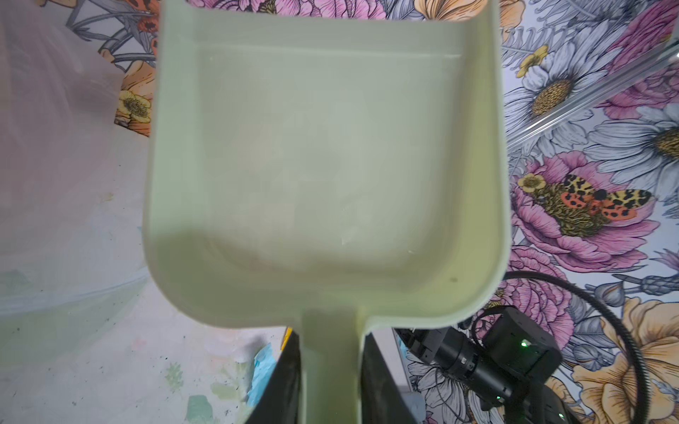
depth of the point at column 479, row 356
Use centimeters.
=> 33.4 centimeters.
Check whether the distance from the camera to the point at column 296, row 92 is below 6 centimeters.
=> No.
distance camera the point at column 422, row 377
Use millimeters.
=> 800 millimeters.
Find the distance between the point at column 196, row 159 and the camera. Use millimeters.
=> 91 millimeters.
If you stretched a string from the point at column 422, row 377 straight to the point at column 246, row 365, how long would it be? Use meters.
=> 0.659 meters.
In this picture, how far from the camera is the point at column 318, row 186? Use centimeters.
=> 9.6 centimeters.
